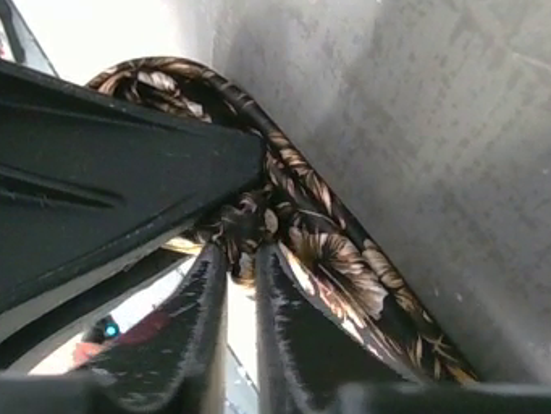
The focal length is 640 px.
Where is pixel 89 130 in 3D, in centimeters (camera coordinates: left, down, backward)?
(4.1, -1.7, -13.9)

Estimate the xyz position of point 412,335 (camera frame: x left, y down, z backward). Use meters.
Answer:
(-0.026, 0.025, -0.124)

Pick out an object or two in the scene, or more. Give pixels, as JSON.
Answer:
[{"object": "tie", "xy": [341, 251]}]

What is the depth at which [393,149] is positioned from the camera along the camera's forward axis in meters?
0.109

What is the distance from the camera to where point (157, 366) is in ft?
0.259

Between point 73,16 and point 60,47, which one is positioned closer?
point 73,16

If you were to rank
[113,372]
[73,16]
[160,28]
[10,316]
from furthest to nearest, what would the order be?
[73,16]
[160,28]
[10,316]
[113,372]

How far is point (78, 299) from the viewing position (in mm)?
151

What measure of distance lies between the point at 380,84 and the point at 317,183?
1.53 inches

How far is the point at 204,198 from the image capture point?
0.446 ft

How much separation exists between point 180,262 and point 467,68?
96 millimetres

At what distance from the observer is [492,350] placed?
4.50 inches

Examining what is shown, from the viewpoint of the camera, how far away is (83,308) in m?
0.151

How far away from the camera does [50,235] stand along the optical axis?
12.9 centimetres

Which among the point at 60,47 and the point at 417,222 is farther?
the point at 60,47

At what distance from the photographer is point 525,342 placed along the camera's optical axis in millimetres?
104

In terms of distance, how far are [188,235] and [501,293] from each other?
6.8 centimetres

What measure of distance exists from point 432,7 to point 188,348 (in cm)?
5.6
